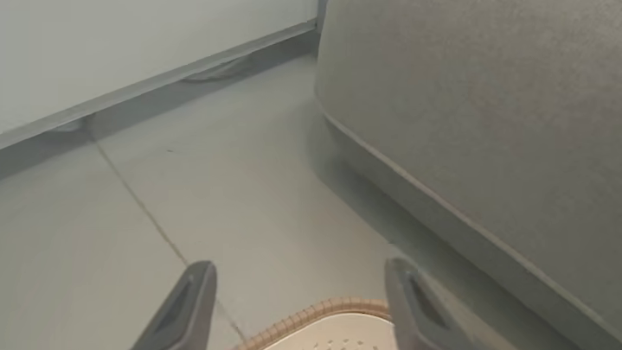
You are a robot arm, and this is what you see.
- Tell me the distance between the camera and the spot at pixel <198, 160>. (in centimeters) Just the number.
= 64.7
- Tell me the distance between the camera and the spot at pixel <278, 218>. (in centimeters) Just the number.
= 57.8
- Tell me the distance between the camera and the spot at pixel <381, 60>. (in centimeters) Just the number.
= 44.0
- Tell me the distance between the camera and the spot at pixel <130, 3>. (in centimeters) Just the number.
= 57.0
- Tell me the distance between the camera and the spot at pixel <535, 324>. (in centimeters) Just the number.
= 48.7
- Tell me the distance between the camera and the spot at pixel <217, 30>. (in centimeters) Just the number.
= 68.6
